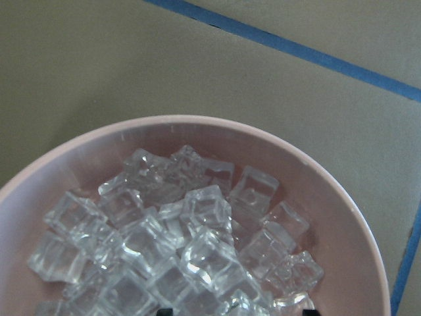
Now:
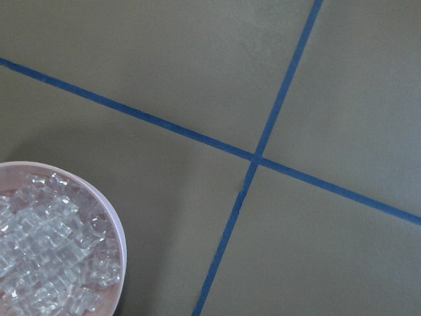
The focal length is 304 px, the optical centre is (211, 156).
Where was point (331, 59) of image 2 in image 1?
out of view
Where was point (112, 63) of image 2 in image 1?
out of view
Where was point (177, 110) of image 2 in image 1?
[343, 35]
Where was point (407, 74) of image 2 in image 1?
out of view
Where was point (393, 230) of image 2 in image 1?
out of view
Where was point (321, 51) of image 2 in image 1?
out of view
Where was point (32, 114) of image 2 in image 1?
[100, 48]
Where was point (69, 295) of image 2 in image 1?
out of view
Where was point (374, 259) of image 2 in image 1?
out of view
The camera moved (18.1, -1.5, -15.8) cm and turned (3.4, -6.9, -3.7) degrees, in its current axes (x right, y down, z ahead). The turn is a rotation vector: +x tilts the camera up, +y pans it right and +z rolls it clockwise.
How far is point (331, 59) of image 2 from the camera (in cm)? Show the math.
In image 1: out of view, so can't triangulate
Depth by eye: about 39.0 cm
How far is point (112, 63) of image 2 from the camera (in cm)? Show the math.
In image 1: out of view, so can't triangulate
Depth by eye: about 39.0 cm
